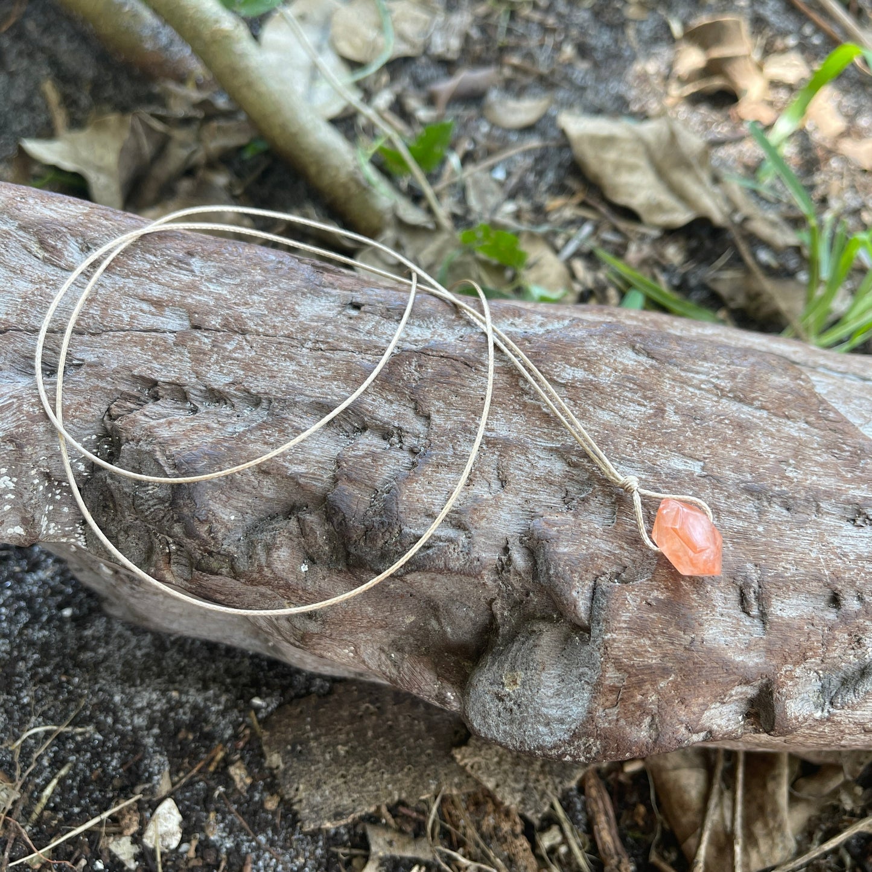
Estimate the distance between the camera and the necklace.
Answer:
0.256 meters.
I want the one farther from the camera, the faceted stone or the bare twig at column 495, row 162.
Answer:
The bare twig.
Which is nearer to the camera, would you say: the curled dead leaf at column 648, row 166 or the dry brown leaf at column 361, row 751?
Answer:
The dry brown leaf.
Which is the far one, the green leaf at column 656, row 290 or the point at column 805, row 396?
Answer:
The green leaf at column 656, row 290.
Estimate the real-world distance between the necklace at column 674, row 515 and the faceted stone at column 687, row 538.
Answer:
0.006 meters.
